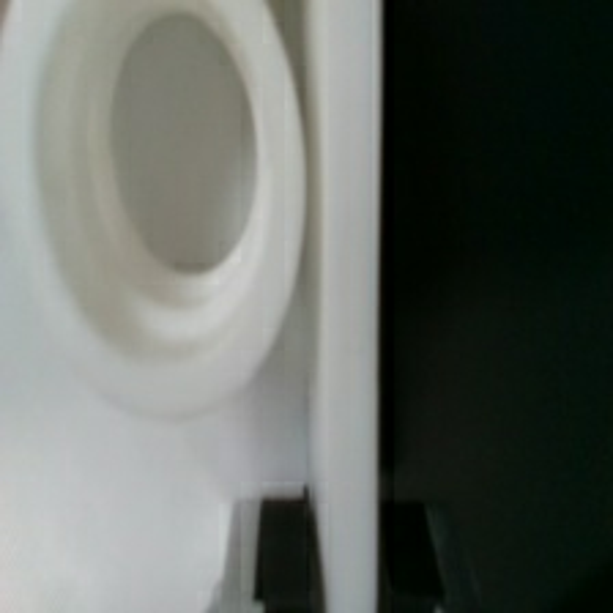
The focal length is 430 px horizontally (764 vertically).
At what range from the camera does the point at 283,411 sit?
0.270 feet

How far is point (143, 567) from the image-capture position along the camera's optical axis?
0.274 ft

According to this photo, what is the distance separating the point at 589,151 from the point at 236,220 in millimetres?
72

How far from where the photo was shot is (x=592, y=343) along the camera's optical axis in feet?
0.316

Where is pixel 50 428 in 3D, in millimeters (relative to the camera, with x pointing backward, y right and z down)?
(-79, -47, 13)

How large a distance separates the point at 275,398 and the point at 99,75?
4.2 centimetres

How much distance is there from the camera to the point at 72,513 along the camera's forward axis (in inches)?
3.09

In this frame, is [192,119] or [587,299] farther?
[587,299]

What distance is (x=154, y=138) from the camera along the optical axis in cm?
7.2

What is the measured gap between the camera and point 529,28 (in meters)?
0.083

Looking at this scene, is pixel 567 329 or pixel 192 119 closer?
pixel 192 119

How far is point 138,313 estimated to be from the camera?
0.202 feet

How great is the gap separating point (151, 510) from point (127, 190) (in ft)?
0.110

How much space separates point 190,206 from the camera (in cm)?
7.5

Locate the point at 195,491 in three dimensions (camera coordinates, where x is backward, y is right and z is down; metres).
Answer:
(-0.081, -0.022, 0.020)

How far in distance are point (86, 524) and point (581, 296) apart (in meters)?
0.103

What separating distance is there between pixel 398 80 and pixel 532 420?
0.175 ft

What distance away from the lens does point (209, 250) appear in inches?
2.98

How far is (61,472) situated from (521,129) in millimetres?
94

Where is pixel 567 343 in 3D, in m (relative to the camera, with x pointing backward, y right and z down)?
(-0.095, 0.056, 0.005)
